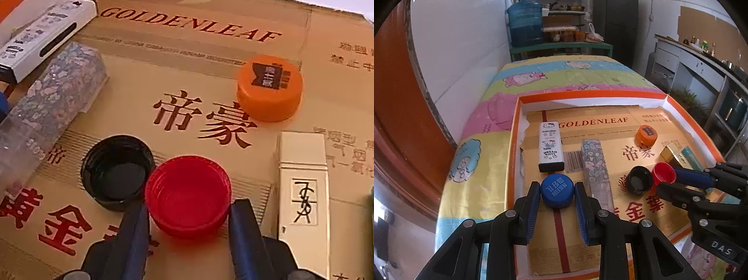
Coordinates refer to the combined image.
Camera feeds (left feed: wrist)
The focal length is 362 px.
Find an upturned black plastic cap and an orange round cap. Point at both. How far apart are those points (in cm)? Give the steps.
Upturned black plastic cap: pixel (116, 170), depth ≈ 14.9 cm
Orange round cap: pixel (267, 86), depth ≈ 15.5 cm
Difference in the image plane ≈ 7.4 cm
Depth difference = 15.5 - 14.9 = 0.6 cm
Straight-line distance = sqrt(difference in the image plane^2 + depth difference^2) = sqrt(7.4^2 + 0.6^2) = 7.4 cm
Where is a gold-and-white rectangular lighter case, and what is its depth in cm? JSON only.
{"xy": [304, 191], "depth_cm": 12.0}
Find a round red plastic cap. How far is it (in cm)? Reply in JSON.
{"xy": [188, 191], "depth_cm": 12.8}
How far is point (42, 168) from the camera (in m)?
0.155
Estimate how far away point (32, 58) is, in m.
0.182
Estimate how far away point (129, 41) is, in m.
0.203
